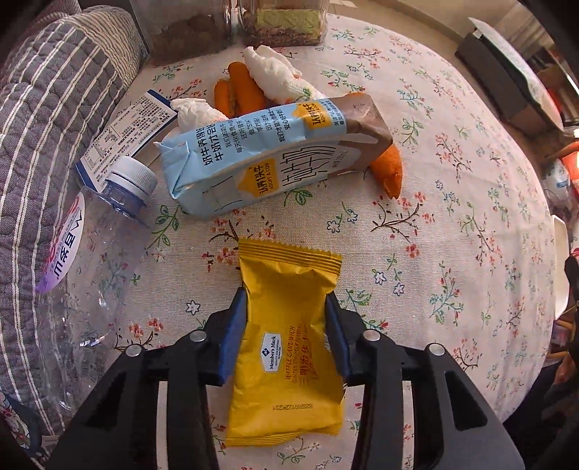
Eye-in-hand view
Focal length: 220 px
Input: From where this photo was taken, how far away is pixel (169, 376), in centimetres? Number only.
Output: 5.5
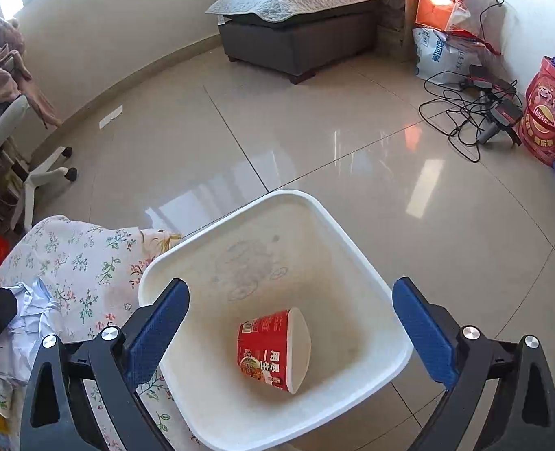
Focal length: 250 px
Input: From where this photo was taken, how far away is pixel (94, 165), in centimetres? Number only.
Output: 87.2
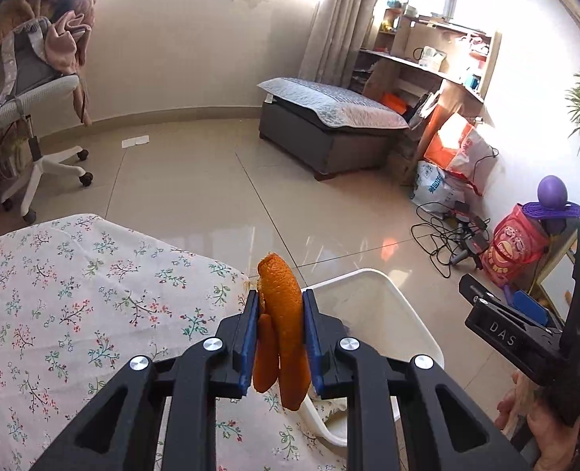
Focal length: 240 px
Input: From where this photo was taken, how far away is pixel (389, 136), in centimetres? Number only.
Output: 117.3
